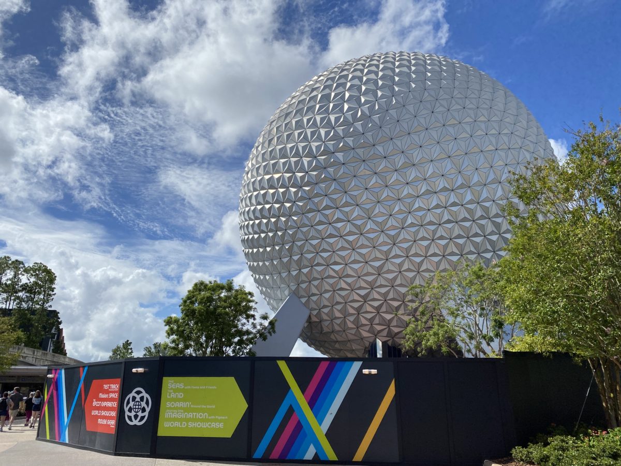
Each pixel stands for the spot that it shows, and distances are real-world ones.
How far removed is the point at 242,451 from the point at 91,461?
11.9 feet

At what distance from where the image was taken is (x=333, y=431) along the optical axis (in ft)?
36.6

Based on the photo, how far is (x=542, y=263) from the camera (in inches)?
441

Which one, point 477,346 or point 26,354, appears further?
point 26,354

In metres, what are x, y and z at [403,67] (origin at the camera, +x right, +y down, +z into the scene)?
(5.77, -10.27, 27.47)

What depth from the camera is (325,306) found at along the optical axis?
25656 millimetres

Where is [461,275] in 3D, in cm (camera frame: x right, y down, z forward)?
(707, 199, 2066)

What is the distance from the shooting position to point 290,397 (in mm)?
11430

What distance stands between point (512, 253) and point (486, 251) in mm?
10356

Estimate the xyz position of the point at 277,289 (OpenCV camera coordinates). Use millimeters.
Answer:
(-2083, 3559, 28031)

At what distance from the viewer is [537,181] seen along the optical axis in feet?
42.6

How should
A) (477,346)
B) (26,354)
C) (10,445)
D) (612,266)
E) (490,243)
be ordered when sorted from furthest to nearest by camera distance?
1. (26,354)
2. (490,243)
3. (477,346)
4. (10,445)
5. (612,266)

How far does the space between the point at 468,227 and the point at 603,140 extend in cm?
1192

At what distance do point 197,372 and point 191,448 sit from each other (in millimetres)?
1879

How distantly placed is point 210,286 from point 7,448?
47.3 ft

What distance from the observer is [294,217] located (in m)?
25.6

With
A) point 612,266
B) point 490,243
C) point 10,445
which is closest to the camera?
point 612,266

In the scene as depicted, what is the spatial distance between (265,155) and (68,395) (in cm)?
1804

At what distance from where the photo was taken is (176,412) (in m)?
11.7

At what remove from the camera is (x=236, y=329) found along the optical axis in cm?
2589

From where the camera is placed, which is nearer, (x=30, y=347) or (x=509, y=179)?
(x=509, y=179)

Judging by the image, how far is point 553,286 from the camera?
34.8 ft
